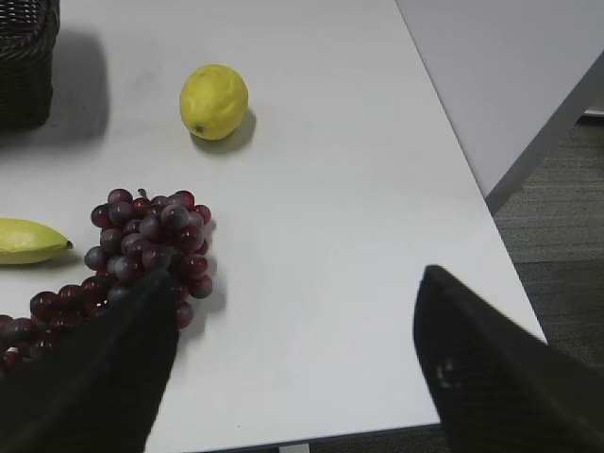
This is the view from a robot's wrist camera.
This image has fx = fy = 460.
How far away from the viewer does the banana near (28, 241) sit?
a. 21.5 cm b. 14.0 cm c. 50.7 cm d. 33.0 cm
d
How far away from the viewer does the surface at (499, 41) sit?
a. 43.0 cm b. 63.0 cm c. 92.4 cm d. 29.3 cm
a
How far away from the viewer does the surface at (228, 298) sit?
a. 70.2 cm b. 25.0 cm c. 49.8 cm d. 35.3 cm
d
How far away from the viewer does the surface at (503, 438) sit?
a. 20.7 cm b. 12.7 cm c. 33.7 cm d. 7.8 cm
d
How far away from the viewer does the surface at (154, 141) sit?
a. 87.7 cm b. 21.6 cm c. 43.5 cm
c
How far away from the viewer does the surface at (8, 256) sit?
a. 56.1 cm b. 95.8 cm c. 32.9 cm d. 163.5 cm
c
